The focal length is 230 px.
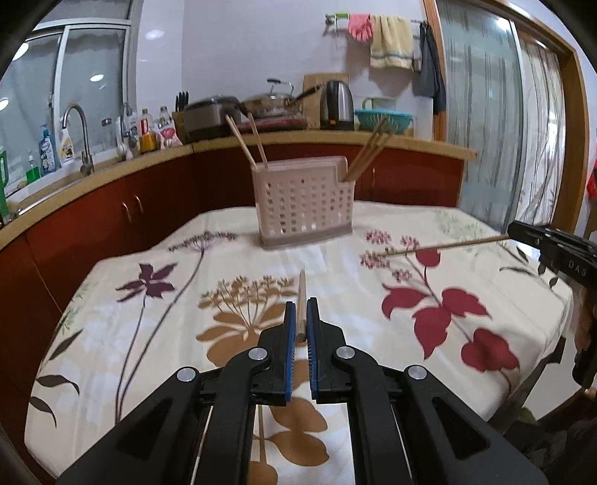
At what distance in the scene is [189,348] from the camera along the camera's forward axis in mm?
227

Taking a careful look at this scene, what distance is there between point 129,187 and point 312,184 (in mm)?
648

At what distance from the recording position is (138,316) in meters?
0.26

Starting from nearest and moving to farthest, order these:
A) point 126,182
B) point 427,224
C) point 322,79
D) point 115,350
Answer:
point 115,350 < point 427,224 < point 126,182 < point 322,79

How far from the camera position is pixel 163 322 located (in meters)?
0.26

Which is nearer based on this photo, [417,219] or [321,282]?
[321,282]

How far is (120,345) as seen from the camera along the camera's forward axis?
0.21 m

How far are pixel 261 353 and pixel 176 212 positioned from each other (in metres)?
0.96

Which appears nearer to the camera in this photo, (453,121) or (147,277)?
(147,277)

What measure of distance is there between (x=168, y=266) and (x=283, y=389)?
39.6cm

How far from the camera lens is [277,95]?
34.75 inches

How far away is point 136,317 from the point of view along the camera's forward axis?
0.26 m

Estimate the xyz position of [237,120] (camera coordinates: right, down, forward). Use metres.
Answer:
(-0.318, -0.639, 1.056)

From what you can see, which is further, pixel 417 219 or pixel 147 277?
pixel 417 219

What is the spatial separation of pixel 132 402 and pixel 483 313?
45.4 cm

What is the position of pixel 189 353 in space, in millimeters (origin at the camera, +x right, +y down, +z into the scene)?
(-125, 126, 220)

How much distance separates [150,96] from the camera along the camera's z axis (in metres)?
1.06

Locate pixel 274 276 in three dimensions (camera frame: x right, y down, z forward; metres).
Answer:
(-0.036, 0.051, 0.349)

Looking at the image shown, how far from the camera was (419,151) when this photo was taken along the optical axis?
2.163 ft

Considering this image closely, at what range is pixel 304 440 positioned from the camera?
0.14 meters

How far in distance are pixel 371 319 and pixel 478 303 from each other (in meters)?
0.18

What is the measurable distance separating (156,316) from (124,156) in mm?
1182

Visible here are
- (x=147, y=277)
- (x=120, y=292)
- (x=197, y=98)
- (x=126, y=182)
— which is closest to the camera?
(x=120, y=292)
